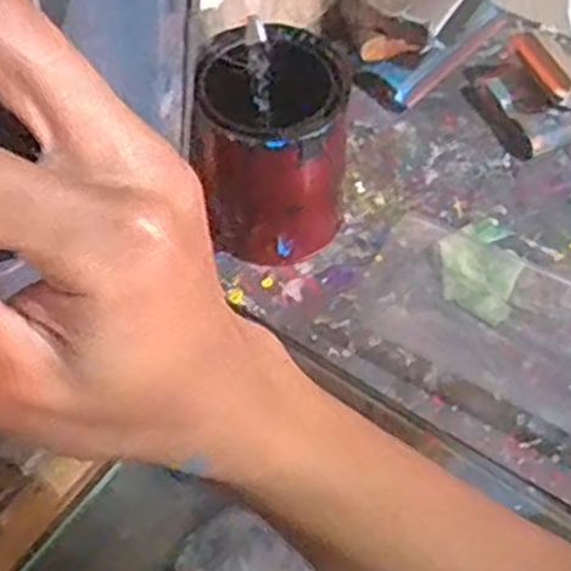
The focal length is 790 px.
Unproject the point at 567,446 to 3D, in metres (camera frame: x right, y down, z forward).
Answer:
(0.193, 0.110, 0.518)

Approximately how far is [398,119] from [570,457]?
32.7 cm

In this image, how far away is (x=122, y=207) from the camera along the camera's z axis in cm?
17.8

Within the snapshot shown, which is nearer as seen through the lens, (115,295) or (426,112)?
(115,295)

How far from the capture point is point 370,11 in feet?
2.224

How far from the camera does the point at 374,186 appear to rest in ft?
2.153

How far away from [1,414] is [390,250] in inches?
17.94

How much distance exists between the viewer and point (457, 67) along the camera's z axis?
720 mm

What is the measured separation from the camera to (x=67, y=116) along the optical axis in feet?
0.597

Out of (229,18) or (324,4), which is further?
(324,4)

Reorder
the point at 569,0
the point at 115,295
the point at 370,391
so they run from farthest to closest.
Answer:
the point at 569,0, the point at 370,391, the point at 115,295

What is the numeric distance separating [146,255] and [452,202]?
49.7cm

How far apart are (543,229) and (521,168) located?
6.1 centimetres

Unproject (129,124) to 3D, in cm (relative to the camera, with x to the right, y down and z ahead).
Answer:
(-3.6, -3.7, 19.2)

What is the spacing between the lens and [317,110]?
1.731 feet

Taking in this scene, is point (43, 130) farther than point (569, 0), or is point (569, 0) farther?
point (569, 0)

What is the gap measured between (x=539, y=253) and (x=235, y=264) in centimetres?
23.9

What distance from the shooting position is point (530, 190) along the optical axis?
649mm

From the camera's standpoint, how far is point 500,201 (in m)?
0.648

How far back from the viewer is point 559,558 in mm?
330

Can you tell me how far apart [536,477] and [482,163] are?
0.918 feet

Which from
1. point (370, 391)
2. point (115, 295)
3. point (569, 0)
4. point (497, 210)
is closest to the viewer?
point (115, 295)

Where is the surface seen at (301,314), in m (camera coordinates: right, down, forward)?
(0.012, 0.022, 0.588)
